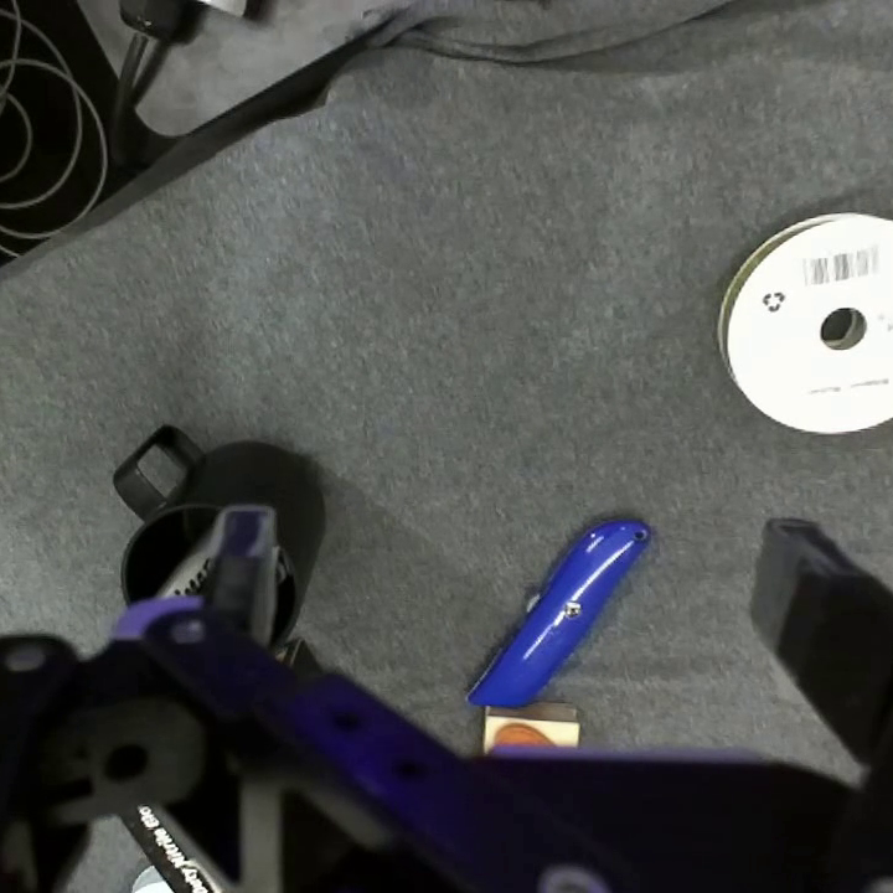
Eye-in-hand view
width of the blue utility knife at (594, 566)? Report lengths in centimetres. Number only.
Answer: 3.2
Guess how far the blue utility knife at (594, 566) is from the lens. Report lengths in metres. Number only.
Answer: 0.481
